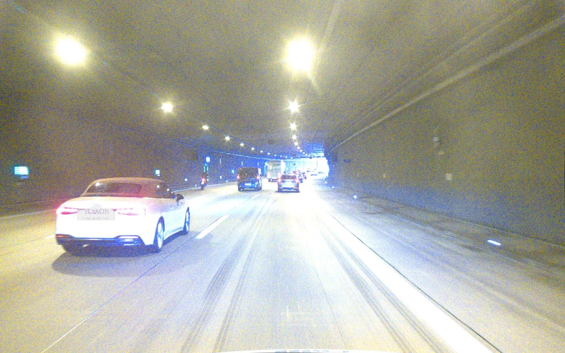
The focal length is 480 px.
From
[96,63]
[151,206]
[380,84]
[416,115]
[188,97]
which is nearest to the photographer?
[151,206]

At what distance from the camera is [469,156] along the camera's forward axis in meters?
13.6

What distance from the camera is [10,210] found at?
17244 millimetres

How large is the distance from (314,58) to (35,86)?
1140 cm

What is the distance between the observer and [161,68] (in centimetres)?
1654

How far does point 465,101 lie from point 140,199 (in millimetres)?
9719

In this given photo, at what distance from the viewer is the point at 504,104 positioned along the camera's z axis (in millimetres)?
11407

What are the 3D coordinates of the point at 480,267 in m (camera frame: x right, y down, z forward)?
(3.23, 1.50, 7.94)

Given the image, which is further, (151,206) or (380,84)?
(380,84)

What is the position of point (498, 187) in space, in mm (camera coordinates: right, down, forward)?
(5255, 323, 11827)

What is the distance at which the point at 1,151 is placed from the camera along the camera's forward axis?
18.2 meters

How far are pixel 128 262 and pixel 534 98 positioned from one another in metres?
8.70

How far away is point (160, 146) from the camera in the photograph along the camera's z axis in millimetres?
40684

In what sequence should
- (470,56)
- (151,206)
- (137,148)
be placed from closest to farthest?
(151,206) < (470,56) < (137,148)

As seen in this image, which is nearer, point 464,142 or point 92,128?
point 464,142

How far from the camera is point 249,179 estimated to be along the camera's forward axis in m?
39.7

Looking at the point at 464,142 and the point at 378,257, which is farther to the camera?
the point at 464,142

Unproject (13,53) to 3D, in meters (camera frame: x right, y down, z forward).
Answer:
(-8.05, -3.37, 13.97)

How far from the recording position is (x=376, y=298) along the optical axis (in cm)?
593

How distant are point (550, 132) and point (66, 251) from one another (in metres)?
9.14

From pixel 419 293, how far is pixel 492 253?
387 cm

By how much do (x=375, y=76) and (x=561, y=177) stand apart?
10939 mm

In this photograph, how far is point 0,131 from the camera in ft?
59.8
